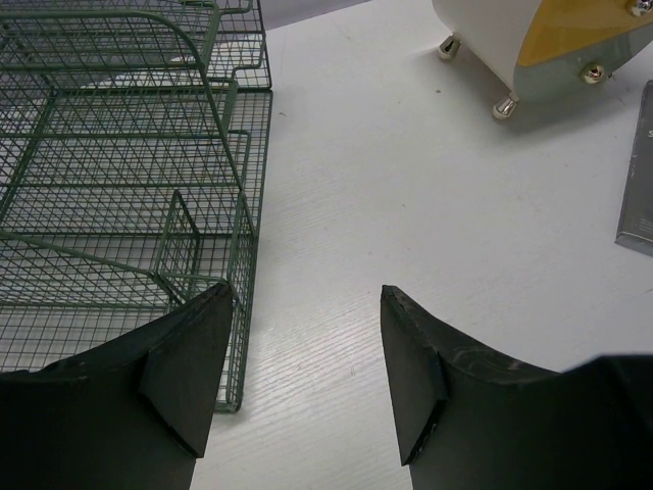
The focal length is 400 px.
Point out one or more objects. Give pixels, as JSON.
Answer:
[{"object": "green wire-mesh organizer", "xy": [122, 185]}]

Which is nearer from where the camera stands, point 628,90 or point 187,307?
point 187,307

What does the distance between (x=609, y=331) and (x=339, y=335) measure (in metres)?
0.251

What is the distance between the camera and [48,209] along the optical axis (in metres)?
0.456

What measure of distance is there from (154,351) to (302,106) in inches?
18.85

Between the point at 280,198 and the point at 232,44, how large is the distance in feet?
0.925

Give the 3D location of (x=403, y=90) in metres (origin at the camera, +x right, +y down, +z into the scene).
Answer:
(0.111, -0.208, 0.523)

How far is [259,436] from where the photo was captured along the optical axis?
0.340m

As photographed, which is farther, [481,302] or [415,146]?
[415,146]

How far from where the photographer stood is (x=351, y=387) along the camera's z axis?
35.6 centimetres

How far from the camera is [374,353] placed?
368mm

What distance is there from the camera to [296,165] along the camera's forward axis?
1.548 feet

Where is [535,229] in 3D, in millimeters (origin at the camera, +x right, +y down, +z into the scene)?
(229, -21, 421)

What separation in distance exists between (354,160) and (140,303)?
0.281m

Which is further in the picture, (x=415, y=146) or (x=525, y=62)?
(x=415, y=146)

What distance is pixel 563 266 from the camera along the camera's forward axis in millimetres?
399

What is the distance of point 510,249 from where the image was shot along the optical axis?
411mm

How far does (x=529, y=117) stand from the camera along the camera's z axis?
49.2 centimetres
